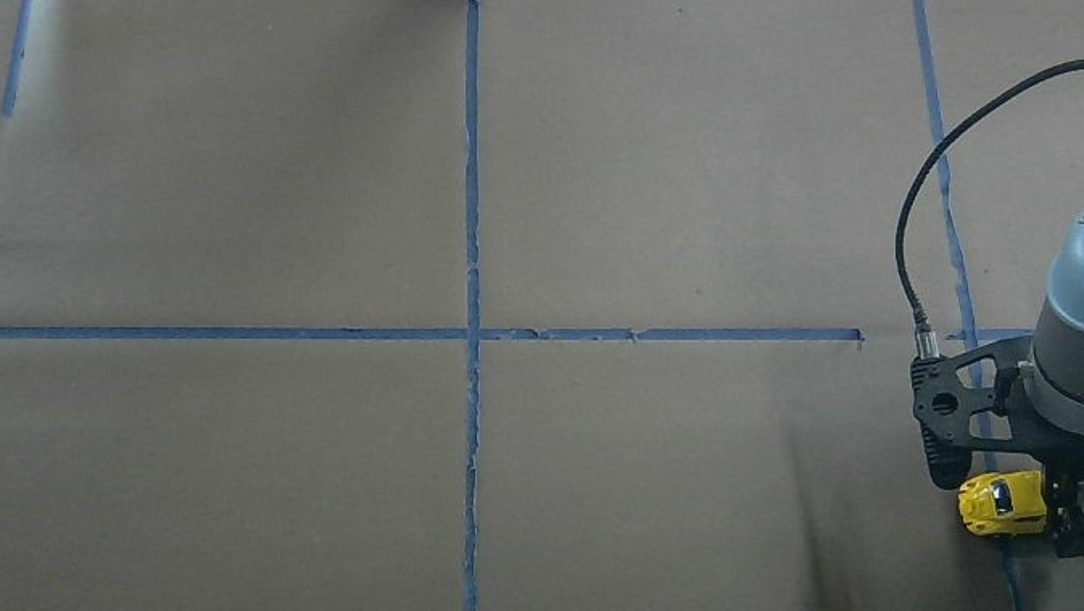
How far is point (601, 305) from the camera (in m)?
0.905
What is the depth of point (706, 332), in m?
0.901
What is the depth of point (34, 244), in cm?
92.5
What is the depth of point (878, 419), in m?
0.876
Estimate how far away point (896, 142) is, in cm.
96.8
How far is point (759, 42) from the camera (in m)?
0.999
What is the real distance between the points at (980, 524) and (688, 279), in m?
0.293
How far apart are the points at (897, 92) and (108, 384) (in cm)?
71.3
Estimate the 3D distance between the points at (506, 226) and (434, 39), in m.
0.200
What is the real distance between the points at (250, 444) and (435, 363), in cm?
15.7
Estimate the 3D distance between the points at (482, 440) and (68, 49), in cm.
51.5
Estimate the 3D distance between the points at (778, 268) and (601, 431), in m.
0.210
